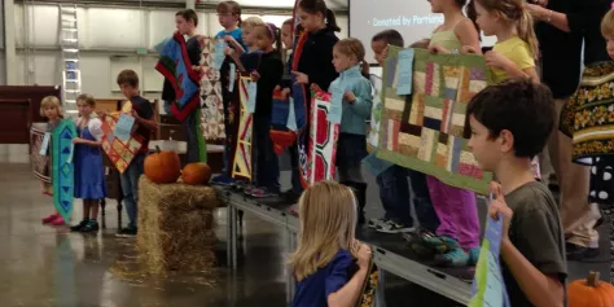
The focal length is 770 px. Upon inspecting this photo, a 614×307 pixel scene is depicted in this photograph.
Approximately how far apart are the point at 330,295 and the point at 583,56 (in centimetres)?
228

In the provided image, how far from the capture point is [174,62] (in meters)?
6.87

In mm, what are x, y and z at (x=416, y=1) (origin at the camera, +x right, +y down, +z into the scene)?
(1244, -1720, 8694)

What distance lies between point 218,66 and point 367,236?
8.81 feet

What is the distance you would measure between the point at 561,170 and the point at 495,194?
222 cm

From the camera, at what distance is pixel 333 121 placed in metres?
4.53

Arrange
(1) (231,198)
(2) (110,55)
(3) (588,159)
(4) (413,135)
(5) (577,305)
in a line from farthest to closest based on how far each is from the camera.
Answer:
(2) (110,55) > (1) (231,198) > (4) (413,135) > (3) (588,159) > (5) (577,305)

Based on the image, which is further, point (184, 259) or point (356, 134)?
point (184, 259)

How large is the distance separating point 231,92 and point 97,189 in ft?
6.72

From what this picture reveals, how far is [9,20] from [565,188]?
2003cm

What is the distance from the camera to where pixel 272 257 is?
6600mm

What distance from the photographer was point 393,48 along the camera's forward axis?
415cm

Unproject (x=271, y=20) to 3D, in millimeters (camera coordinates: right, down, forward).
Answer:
(-1100, -4152, 24068)

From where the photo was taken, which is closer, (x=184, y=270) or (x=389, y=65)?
(x=389, y=65)

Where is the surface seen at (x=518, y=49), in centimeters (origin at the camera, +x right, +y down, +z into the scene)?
(90, -44, 323)

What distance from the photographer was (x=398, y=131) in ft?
13.4

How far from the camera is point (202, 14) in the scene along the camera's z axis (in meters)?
23.2

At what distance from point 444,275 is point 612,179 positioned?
2.73ft

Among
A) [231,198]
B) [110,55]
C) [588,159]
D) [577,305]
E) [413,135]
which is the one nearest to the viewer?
[577,305]

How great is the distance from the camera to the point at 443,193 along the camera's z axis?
12.7 ft

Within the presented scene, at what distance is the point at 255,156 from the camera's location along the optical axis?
236 inches

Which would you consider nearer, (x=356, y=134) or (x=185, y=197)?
(x=356, y=134)

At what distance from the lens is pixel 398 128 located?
13.4 feet
